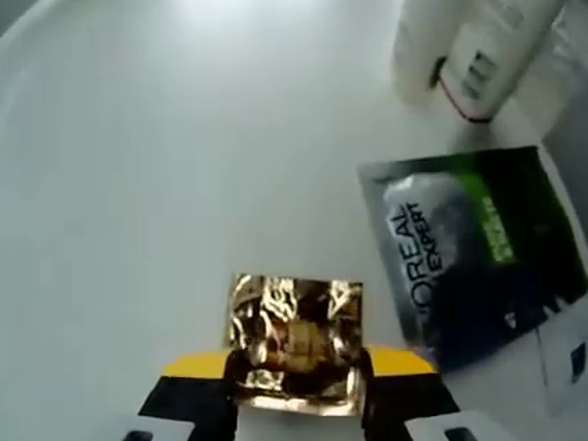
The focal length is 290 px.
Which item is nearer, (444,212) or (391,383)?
(391,383)

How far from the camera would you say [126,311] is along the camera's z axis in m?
0.13

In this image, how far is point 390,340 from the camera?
12.4 cm

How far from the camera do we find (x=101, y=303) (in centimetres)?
13.3

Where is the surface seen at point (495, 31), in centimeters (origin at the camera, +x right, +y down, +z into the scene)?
(9.5, -8.8, 9.1)

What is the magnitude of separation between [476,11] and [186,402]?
19.7 cm

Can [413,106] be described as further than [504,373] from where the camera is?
Yes

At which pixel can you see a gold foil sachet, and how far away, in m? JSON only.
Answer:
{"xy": [293, 325], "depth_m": 0.121}

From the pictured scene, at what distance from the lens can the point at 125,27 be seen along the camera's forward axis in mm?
263

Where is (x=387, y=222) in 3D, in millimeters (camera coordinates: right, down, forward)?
(49, 1, 147)

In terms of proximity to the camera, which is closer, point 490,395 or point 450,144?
point 490,395

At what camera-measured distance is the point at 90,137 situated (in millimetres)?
183

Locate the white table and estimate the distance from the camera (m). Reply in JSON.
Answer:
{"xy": [135, 133], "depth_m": 0.181}

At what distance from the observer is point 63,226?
0.15m

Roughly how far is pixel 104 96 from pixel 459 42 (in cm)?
26.9

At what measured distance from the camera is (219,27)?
0.23 meters

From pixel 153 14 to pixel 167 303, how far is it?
34.6 centimetres

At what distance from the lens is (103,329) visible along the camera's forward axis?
0.418ft

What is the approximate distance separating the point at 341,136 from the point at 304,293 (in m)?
0.10
